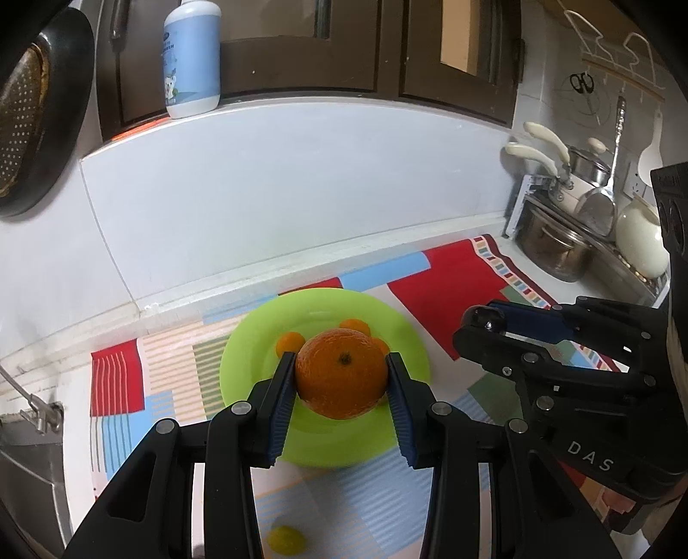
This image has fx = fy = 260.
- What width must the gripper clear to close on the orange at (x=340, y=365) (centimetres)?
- 3.7cm
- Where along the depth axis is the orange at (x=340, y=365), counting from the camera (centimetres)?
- 9.5cm
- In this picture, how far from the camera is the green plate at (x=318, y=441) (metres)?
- 0.205m
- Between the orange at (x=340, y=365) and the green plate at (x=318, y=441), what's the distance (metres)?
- 0.153m
